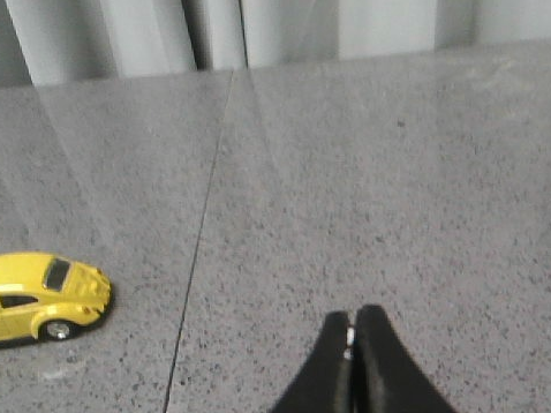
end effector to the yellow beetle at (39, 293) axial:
18 cm
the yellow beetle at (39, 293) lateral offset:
left: 18 cm
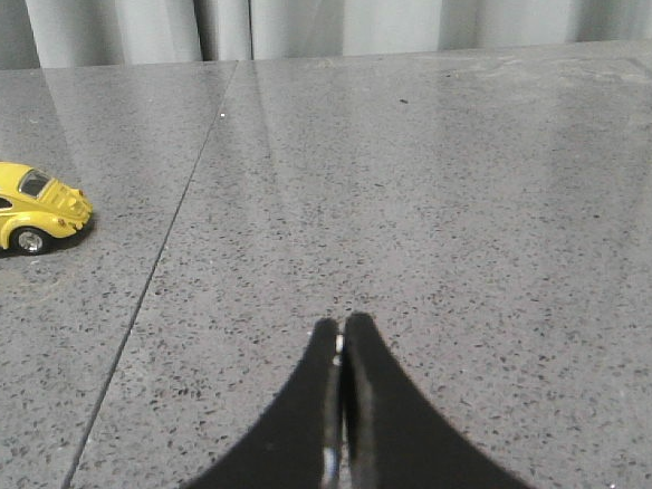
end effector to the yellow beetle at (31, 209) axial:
17 cm
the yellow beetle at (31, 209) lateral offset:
left: 16 cm
